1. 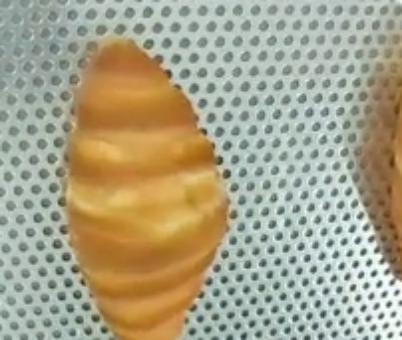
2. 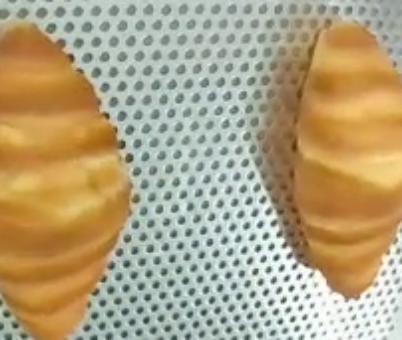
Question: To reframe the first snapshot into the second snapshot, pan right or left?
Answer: right

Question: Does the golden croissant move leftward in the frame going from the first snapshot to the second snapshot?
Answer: yes

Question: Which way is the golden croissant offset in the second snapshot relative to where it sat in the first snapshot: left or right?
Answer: left

